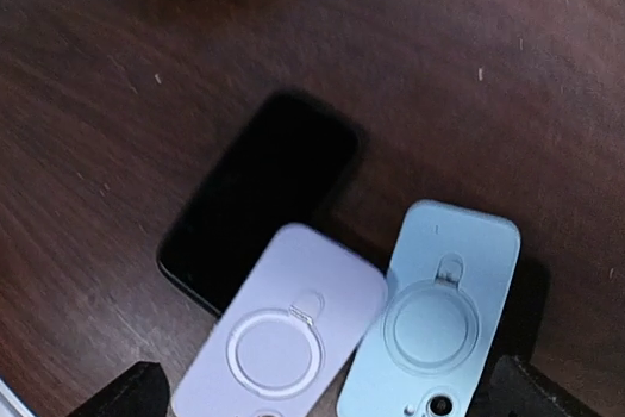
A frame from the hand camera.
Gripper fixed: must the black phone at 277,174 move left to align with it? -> No
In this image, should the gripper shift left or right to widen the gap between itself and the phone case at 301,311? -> Right
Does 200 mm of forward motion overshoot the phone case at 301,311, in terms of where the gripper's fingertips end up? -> Yes
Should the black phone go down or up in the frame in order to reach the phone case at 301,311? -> Down
